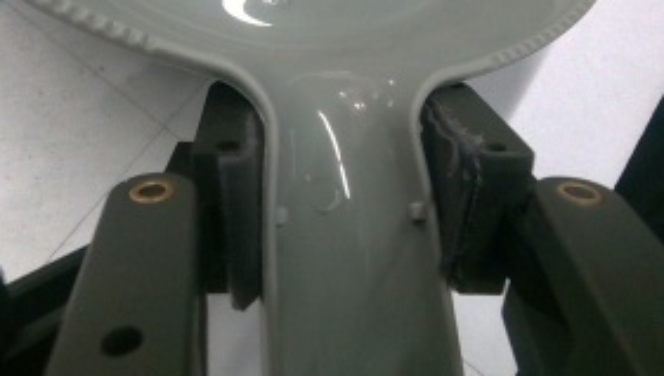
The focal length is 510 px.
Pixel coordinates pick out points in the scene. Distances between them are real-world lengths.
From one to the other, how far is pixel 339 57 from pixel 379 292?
1.95 inches

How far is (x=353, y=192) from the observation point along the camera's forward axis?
88 mm

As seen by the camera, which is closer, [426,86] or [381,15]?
[426,86]

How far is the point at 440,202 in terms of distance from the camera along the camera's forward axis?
8.7 centimetres

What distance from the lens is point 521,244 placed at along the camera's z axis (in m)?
0.078

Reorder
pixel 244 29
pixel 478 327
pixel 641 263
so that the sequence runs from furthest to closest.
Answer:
pixel 478 327 → pixel 244 29 → pixel 641 263

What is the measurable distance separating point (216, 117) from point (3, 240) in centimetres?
5.9

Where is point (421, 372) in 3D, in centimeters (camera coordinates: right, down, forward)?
(1.4, 2.8, 8.0)

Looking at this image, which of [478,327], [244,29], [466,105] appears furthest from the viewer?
[478,327]

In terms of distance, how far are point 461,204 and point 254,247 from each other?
0.033 meters

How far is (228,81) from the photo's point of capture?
87 mm

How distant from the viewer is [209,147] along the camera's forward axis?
0.076 meters

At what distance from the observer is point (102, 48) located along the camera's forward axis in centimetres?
11.8

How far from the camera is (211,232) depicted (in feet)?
0.258

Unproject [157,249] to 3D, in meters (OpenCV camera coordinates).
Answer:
(-0.021, 0.007, 0.062)

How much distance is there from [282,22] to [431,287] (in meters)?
0.068

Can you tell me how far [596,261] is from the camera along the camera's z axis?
0.064 meters

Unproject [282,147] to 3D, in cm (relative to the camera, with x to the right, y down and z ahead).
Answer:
(-0.9, -0.7, 9.0)

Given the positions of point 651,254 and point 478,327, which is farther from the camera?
point 478,327

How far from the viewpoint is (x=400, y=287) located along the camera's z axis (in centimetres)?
8.4

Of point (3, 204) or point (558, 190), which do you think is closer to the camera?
point (558, 190)

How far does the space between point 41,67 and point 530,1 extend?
0.112 meters
